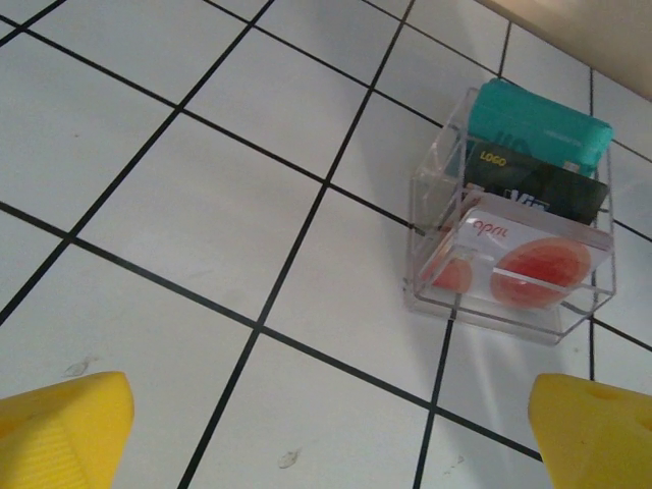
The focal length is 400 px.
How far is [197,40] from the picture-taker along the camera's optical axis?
270 millimetres

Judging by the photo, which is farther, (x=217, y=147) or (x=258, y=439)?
(x=217, y=147)

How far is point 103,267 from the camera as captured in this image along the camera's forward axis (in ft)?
0.621

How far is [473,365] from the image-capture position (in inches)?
8.89

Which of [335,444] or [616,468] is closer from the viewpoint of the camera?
[616,468]

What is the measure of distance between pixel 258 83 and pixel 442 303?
7.29 inches

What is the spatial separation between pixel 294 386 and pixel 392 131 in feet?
0.617

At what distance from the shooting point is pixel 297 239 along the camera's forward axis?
0.227m

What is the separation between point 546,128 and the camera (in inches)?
9.15

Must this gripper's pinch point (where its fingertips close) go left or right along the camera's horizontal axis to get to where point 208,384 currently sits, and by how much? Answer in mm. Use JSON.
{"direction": "left", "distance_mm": 54}

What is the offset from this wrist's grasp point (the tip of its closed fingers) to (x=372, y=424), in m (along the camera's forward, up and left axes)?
(0.102, -0.052, -0.022)

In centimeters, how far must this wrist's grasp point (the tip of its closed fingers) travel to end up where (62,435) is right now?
5.3

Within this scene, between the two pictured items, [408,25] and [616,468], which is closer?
[616,468]

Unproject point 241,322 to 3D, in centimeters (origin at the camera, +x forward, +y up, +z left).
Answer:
(19.8, -3.7, 4.0)

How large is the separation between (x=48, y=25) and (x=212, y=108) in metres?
0.107

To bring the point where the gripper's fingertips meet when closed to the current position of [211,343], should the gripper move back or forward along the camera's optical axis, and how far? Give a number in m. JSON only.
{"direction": "forward", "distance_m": 0.095}

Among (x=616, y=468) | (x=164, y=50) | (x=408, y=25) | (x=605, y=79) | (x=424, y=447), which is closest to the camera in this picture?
(x=616, y=468)

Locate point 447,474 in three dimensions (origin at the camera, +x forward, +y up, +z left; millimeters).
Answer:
(196, -111, -61)

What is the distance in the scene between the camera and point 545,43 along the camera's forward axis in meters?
0.413

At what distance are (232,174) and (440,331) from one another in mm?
149

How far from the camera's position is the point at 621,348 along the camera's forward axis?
10.40 inches

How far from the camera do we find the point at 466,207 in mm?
205

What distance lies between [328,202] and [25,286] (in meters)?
0.157

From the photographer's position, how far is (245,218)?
8.77 inches

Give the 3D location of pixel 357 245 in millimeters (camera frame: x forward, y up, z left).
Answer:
(237, 1, -19)

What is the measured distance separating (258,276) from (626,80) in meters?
0.482

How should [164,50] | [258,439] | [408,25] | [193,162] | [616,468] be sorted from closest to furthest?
[616,468], [258,439], [193,162], [164,50], [408,25]
